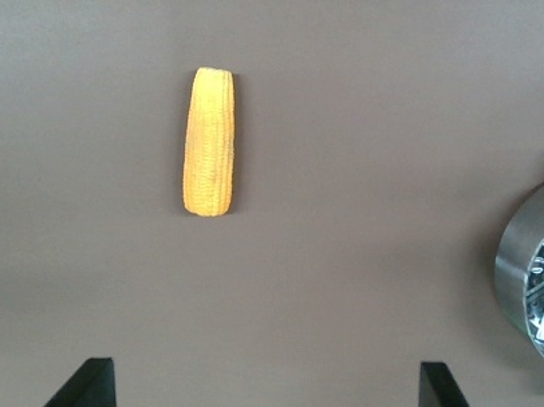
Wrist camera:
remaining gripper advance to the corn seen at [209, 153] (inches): 15
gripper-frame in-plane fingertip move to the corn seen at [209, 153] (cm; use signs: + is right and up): -8, 5
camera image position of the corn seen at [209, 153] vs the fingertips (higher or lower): higher
